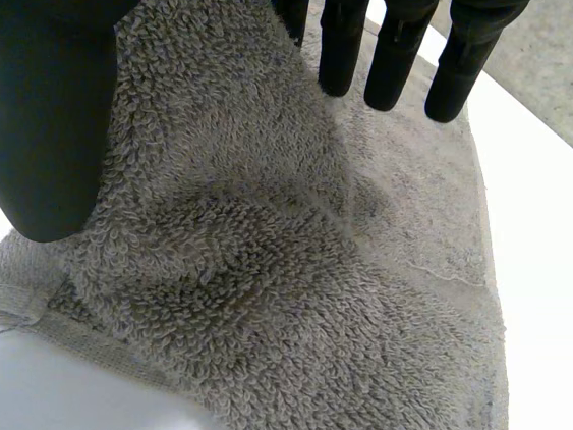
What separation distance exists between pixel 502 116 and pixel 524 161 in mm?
113

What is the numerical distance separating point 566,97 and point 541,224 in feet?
1.332

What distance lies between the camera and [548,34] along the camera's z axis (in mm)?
607

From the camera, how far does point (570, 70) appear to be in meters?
0.603

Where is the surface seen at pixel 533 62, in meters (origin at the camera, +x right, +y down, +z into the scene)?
(0.383, -0.236, 0.627)

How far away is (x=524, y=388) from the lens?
186 millimetres

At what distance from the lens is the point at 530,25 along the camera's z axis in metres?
0.616

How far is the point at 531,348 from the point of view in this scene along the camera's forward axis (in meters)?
0.209

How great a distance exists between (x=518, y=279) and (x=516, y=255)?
0.081 ft

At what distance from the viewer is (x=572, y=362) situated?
0.221 metres

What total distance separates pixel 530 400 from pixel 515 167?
0.868 feet

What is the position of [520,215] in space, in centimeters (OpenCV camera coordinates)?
(18.1, 0.0, 31.5)

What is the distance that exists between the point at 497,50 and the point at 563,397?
0.612 metres

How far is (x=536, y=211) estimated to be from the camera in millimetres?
340

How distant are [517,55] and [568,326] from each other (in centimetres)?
54.3

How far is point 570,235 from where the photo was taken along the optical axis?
343 mm

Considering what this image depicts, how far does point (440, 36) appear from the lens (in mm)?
675

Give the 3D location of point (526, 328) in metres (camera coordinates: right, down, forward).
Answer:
(0.129, 0.061, 0.219)
